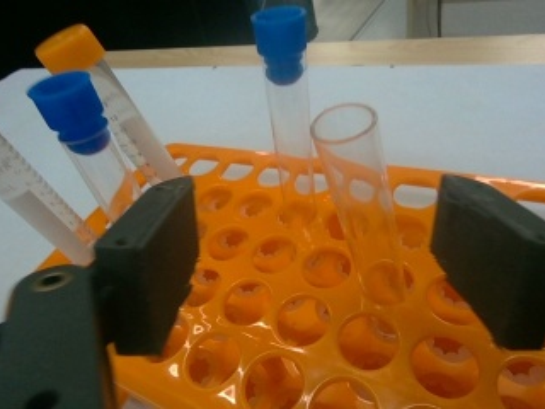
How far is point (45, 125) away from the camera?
1.394 ft

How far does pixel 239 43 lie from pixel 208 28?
0.555 feet

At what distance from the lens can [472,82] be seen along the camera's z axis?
0.917ft

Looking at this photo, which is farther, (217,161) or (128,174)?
(217,161)

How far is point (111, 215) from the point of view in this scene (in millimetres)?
117

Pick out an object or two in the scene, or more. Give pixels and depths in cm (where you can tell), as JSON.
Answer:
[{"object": "uncapped glass tube", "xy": [360, 205]}, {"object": "orange tube rack", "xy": [329, 339], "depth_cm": 11.5}]

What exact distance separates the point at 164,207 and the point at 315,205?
0.289ft

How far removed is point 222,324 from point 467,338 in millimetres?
78

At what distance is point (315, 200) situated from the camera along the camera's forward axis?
162mm

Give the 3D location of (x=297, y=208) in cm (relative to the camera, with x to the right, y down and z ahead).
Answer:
(1.1, 0.2, 16.2)

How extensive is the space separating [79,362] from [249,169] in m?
0.160

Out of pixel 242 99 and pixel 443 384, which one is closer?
pixel 443 384

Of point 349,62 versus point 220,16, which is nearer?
point 349,62

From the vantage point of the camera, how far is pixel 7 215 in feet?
1.015

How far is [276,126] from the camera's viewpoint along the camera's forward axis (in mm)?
133

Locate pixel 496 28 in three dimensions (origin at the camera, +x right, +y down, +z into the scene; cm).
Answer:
(85.8, -67.6, 137.0)

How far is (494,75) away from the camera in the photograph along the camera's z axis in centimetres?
27.8

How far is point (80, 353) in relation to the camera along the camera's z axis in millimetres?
54
